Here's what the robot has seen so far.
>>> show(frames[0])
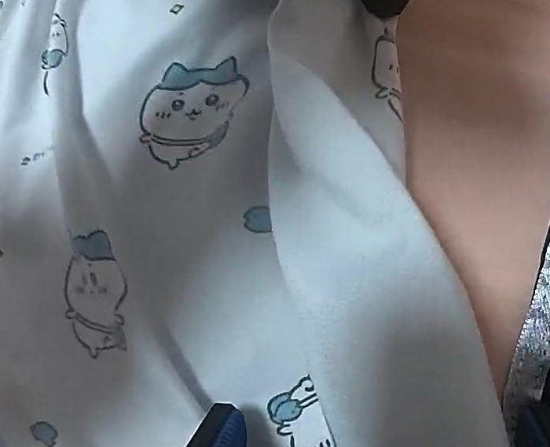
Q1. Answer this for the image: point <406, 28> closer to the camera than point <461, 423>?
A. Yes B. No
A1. B

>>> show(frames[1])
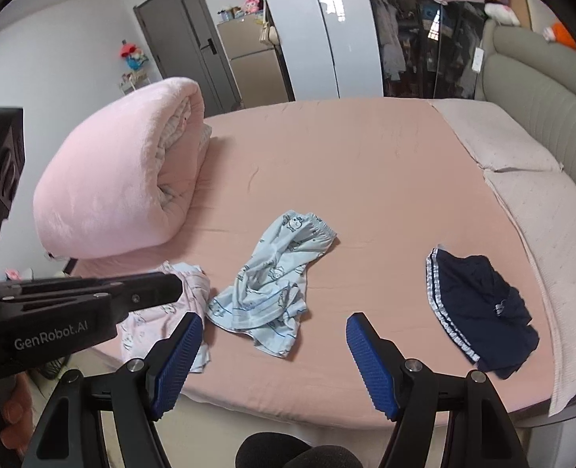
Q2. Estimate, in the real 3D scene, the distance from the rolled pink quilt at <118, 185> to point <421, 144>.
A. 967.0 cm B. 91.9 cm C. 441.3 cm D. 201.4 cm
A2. B

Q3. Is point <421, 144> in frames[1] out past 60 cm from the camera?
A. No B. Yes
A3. B

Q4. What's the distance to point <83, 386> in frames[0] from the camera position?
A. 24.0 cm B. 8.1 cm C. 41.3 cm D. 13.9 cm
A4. D

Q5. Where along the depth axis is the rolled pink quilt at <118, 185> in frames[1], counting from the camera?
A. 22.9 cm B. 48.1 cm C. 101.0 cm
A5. B

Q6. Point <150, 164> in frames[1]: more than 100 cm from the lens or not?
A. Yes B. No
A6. B

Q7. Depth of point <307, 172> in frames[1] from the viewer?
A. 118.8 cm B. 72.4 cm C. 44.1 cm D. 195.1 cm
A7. B

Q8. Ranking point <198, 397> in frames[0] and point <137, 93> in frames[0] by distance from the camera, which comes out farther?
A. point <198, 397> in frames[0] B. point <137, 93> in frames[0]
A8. B

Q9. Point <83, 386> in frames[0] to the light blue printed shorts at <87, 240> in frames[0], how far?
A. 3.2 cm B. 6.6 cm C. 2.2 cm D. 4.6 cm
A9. D

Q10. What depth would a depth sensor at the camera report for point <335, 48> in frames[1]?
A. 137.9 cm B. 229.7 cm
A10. A

